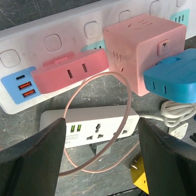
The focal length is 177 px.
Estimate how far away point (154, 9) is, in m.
0.204
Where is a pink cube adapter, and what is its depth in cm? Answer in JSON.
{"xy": [142, 45], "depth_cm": 14.9}
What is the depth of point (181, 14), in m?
0.227
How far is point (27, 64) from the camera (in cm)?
17.0
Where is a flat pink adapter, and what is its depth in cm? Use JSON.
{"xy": [68, 71], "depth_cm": 13.5}
